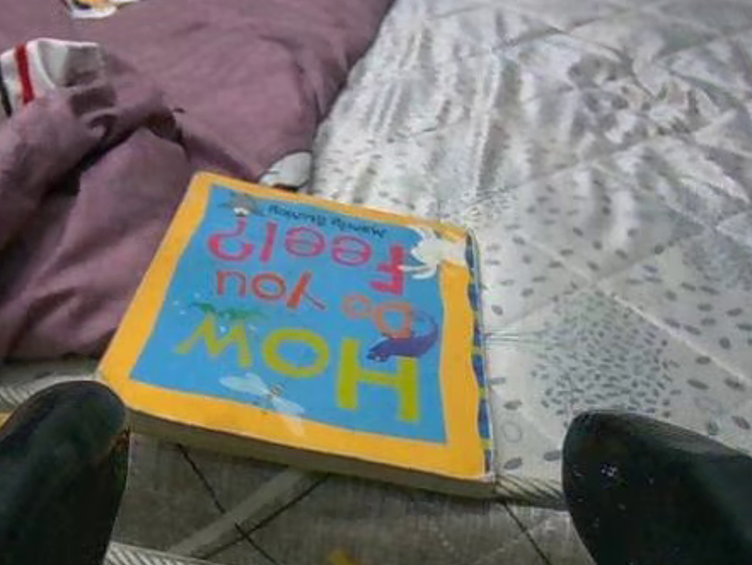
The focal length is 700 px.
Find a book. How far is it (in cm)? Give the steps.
Location: (302, 330)
Endpoints: (135, 295), (482, 368)
Apparent size = √((482 - 135)² + (368 - 295)²) = 355 px
Real size ≈ 16.4 cm
Depth = focal length · real size / apparent size = 700 · 16.4 / 355 = 32.3 cm
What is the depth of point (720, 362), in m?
0.329
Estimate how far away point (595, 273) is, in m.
0.381
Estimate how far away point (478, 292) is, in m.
0.366
